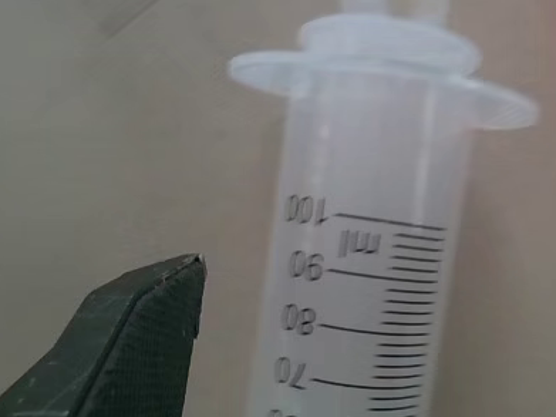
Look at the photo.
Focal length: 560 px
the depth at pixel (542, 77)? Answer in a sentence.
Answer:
The range from the camera to pixel (542, 77) is 138 mm.
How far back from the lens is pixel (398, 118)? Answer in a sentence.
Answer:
The camera is separated from pixel (398, 118) by 103 mm.
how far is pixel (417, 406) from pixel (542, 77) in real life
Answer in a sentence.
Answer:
The Euclidean distance from pixel (542, 77) to pixel (417, 406) measures 88 mm.
